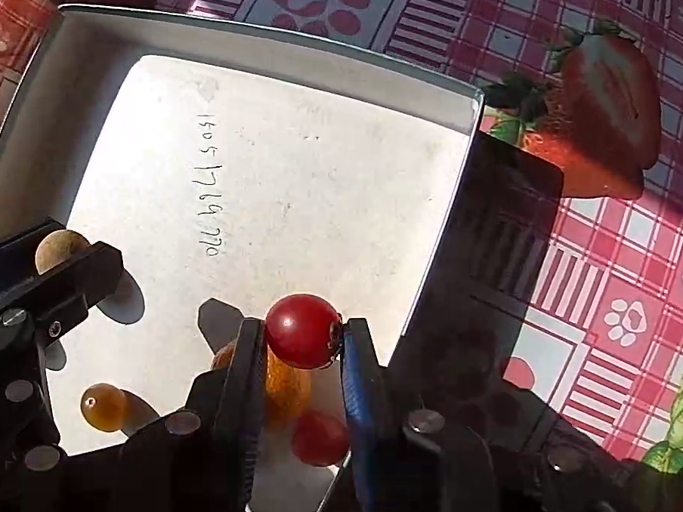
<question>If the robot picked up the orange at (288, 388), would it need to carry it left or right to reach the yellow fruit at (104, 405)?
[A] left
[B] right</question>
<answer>A</answer>
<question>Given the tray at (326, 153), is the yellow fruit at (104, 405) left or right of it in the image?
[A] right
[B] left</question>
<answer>B</answer>
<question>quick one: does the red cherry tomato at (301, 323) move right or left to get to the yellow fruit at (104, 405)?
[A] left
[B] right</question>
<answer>A</answer>
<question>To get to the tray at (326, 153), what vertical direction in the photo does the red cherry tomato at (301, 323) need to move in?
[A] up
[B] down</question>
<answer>A</answer>
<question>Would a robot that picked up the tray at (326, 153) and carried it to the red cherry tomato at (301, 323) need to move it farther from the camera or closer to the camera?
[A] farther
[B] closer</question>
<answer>B</answer>
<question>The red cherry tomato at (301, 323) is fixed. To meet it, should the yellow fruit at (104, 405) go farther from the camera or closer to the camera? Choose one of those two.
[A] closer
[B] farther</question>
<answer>A</answer>
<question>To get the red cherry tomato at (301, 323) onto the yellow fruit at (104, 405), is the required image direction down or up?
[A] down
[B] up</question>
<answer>A</answer>
